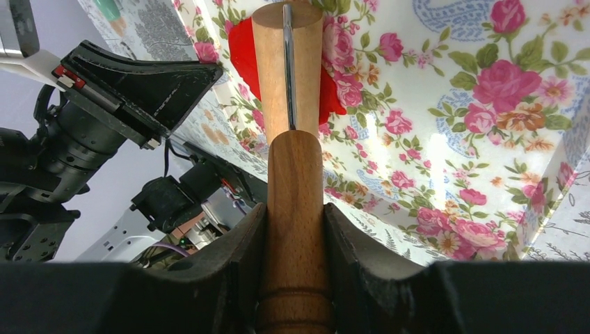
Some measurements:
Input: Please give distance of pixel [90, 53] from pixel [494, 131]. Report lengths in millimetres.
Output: 306 millimetres
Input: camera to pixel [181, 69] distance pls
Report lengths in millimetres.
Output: 283 millimetres
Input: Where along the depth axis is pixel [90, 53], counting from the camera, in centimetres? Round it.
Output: 25 centimetres
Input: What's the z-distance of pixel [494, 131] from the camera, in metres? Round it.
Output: 0.15 metres
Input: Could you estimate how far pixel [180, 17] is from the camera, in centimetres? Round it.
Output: 29 centimetres
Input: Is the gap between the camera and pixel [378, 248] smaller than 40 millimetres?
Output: No
